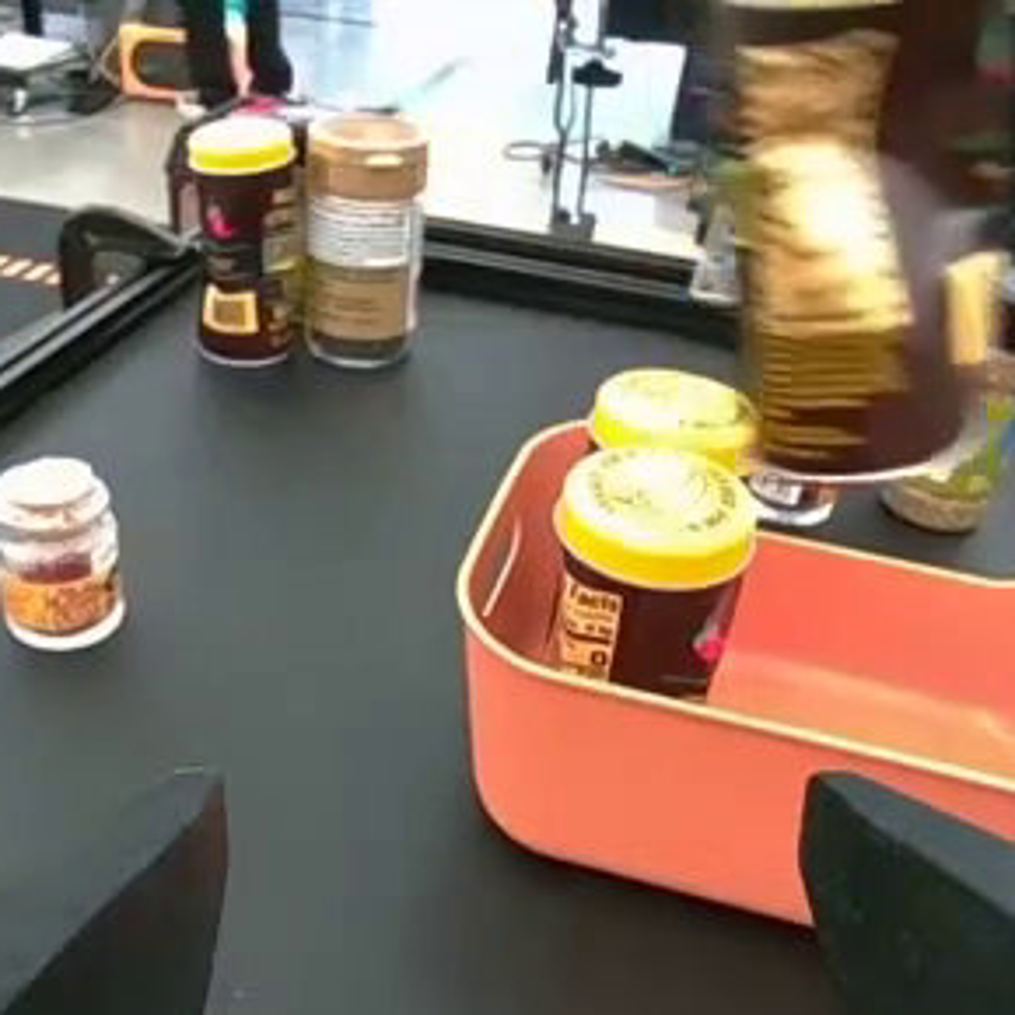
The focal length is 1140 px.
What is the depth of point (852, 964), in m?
0.096
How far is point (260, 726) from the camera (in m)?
0.371
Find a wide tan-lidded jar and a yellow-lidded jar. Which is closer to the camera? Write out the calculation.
Wide tan-lidded jar: pixel (365, 145), depth ≈ 52.7 cm
Yellow-lidded jar: pixel (652, 512), depth ≈ 27.7 cm
Comparison: 27.7 < 52.7
Closer: yellow-lidded jar
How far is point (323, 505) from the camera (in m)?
0.479
